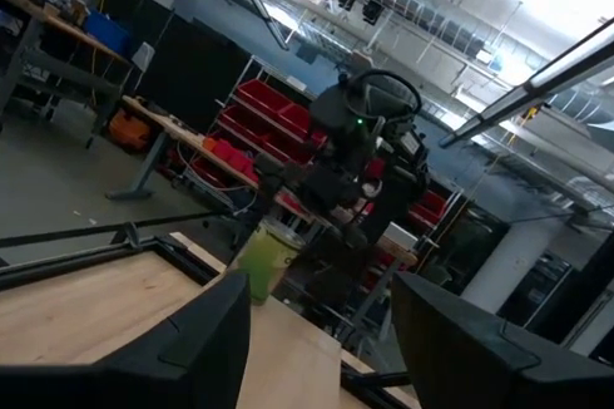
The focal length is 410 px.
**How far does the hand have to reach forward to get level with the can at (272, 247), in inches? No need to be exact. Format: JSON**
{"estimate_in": 14}

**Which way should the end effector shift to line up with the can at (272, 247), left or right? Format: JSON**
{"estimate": "left"}

